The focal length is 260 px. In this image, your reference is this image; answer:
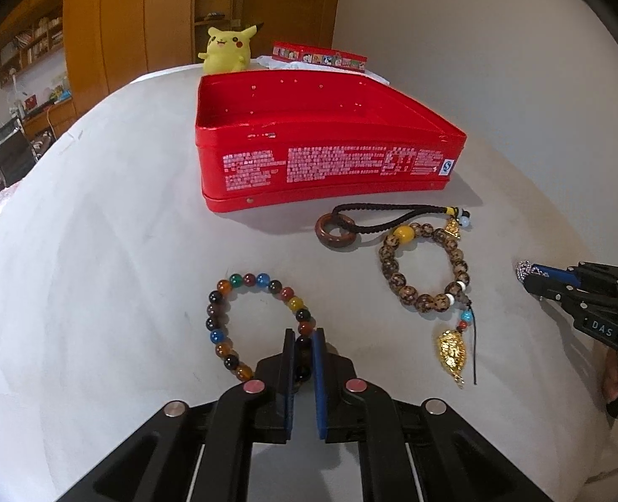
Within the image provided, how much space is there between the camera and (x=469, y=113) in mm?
955

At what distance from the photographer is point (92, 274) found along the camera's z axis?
132 millimetres

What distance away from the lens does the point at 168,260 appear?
0.15 meters

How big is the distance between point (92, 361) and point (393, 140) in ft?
0.83

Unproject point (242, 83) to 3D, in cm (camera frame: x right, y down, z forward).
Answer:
(-8.9, -23.4, 29.4)

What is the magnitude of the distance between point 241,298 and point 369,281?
77 millimetres

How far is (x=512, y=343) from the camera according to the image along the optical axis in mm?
132

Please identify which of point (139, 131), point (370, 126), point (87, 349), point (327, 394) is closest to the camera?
point (327, 394)

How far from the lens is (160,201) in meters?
0.18

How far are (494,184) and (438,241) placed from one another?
21.8 cm

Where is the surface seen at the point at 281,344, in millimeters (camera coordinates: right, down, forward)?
(-14, 46, 122)

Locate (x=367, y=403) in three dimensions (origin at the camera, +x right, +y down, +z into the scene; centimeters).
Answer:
(1.8, 4.5, 6.7)

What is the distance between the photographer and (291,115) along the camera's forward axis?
336mm

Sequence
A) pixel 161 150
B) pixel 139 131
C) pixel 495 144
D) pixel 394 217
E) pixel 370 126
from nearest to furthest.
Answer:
pixel 370 126 → pixel 394 217 → pixel 161 150 → pixel 139 131 → pixel 495 144

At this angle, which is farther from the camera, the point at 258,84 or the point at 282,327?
the point at 258,84

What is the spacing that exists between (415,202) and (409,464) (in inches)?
8.55

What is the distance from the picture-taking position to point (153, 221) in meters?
0.17

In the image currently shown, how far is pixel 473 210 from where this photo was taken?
232 mm

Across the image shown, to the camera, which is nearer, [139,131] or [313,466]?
[313,466]

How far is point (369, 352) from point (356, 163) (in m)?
0.14

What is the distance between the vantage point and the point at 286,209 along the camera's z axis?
0.626 feet

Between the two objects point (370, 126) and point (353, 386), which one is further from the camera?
point (370, 126)

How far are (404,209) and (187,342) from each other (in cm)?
19.1
